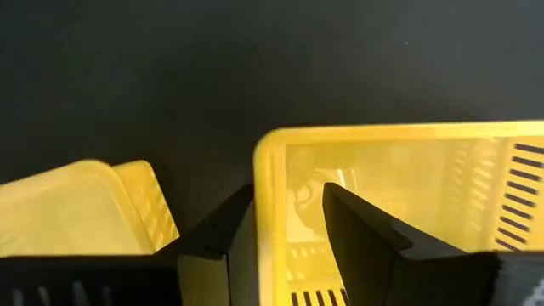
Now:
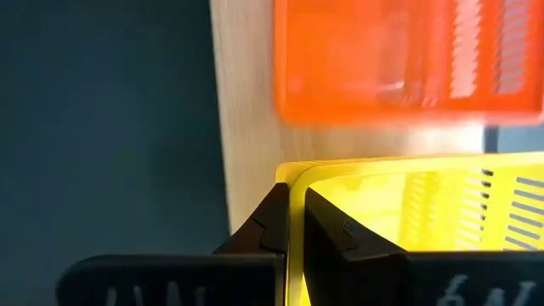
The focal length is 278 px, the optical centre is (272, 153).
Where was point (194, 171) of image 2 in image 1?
out of view
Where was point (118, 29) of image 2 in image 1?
out of view
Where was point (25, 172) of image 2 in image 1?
[451, 43]
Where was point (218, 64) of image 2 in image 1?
out of view
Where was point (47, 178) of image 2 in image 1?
[474, 47]
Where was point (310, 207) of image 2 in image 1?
on the gripper
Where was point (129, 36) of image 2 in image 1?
out of view
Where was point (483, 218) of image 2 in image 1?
out of view
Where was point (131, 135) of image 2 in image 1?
out of view
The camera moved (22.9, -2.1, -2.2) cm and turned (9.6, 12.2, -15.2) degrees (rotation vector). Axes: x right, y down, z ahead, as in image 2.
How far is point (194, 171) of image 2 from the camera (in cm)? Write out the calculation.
In image 1: out of view, so can't triangulate
Depth by eye ≈ 20.6 cm
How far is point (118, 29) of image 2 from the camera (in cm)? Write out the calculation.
In image 1: out of view, so can't triangulate
Depth by eye ≈ 18.5 cm
